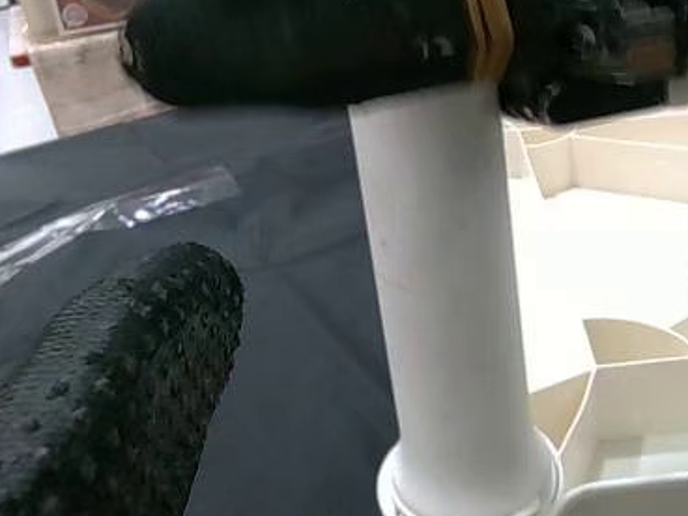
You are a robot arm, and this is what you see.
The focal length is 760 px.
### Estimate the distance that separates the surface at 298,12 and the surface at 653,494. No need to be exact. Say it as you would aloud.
one hundred seventy-two millimetres

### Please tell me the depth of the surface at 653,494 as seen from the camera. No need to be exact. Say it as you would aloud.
two hundred sixteen millimetres

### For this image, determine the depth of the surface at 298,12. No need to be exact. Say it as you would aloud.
one hundred twenty-one millimetres

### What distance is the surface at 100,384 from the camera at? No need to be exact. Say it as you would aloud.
sixty-nine millimetres

